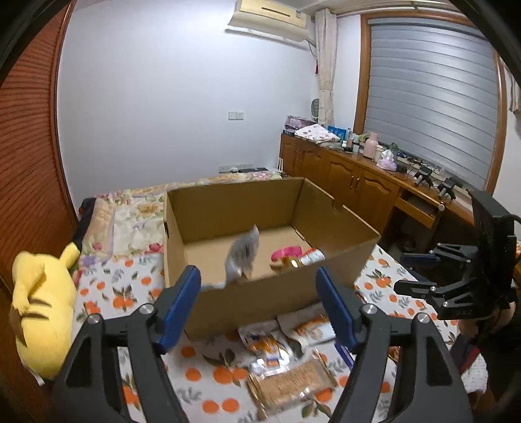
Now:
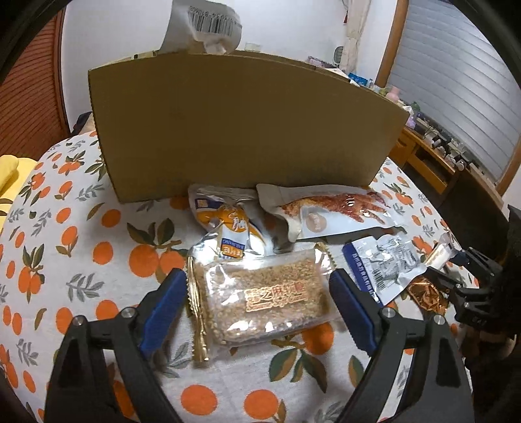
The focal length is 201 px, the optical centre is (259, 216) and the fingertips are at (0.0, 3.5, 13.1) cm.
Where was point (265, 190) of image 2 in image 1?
[283, 320]
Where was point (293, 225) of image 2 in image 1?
[302, 342]
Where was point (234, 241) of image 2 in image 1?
[272, 358]
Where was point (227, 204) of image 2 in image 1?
[263, 336]
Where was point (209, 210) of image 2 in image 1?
[254, 342]
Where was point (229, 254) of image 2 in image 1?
[271, 365]
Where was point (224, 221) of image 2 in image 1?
[265, 348]
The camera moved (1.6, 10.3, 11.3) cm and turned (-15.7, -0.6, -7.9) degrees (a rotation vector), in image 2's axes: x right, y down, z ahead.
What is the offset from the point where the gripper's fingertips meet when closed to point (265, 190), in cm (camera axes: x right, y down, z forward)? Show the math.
In image 1: (283, 320)
Lens distortion: too large to triangulate
Depth ≈ 18.5 cm
Right of the camera = (x - centre x) × depth / focal length = (265 - 259) × 18.5 / 201 = 0.6 cm
Down from the camera = (y - centre y) × depth / focal length = (190 - 216) × 18.5 / 201 = -2.4 cm
From the fingertips = (right, down, depth) - fingertips = (0.6, -2.4, 18.5) - (0.0, 3.5, 13.1) = (0.6, -5.9, 5.4) cm
If I closed now, would that point be between the fingertips? no
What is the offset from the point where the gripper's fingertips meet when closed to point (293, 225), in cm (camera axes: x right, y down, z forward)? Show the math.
In image 1: (302, 342)
Lens distortion: too large to triangulate
Depth ≈ 15.2 cm
Right of the camera = (x - centre x) × depth / focal length = (293 - 259) × 15.2 / 201 = 2.6 cm
Down from the camera = (y - centre y) × depth / focal length = (225 - 216) × 15.2 / 201 = 0.7 cm
From the fingertips = (right, down, depth) - fingertips = (2.6, 0.7, 15.2) - (0.0, 3.5, 13.1) = (2.6, -2.8, 2.1) cm
If I closed now, would that point be between the fingertips? no
